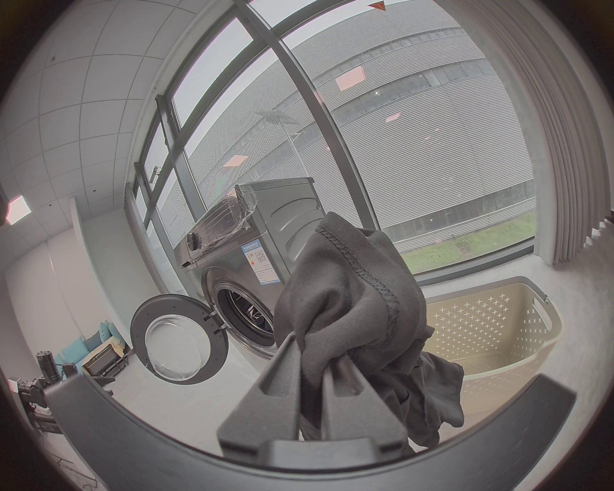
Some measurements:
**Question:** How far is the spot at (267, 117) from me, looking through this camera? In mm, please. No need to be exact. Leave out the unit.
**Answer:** 950

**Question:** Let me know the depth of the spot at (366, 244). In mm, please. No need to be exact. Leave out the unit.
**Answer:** 92

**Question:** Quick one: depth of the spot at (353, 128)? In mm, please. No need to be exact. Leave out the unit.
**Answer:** 785

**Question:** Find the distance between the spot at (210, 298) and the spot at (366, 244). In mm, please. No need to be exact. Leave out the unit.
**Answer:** 757

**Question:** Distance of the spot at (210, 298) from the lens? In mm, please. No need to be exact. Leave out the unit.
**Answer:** 645

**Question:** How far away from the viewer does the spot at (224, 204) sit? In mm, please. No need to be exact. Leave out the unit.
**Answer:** 360

